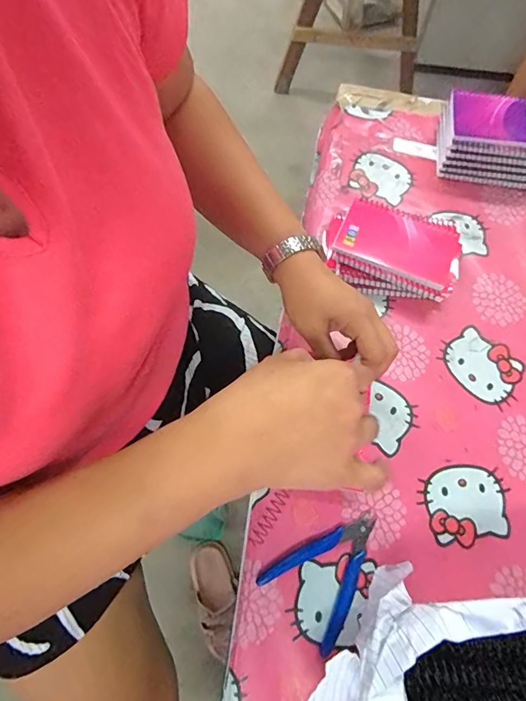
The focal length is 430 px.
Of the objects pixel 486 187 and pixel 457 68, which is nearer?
pixel 486 187

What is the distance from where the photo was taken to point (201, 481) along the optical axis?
24.3 centimetres

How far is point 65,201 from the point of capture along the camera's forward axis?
0.22 meters

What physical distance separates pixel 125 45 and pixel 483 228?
47.1 centimetres

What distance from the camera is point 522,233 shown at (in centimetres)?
55.3

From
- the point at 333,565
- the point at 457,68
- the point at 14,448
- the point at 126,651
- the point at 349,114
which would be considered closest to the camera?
the point at 14,448

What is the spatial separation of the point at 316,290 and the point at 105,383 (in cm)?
19.5

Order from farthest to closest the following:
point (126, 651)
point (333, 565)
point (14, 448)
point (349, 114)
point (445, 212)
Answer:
point (349, 114) → point (445, 212) → point (126, 651) → point (333, 565) → point (14, 448)

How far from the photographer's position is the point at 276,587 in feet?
1.30

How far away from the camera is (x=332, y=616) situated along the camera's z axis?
1.275 ft

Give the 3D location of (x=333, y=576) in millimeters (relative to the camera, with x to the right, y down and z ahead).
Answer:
(66, 211, 402)

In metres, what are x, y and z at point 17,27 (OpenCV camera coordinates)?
(-0.107, -0.141, 0.188)

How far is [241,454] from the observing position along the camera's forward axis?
247 mm

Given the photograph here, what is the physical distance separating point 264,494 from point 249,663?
5.55 inches

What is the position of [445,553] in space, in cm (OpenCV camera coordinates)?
(17.4, 19.4, 41.1)

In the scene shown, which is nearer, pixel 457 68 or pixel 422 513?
pixel 422 513

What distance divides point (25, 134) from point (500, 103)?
57.9cm

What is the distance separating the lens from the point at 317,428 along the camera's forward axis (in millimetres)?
253

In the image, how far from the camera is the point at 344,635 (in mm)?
383

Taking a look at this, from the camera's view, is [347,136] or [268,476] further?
[347,136]

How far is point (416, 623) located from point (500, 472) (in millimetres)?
199

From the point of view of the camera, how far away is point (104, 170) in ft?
0.78

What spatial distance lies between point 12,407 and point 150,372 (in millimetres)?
125
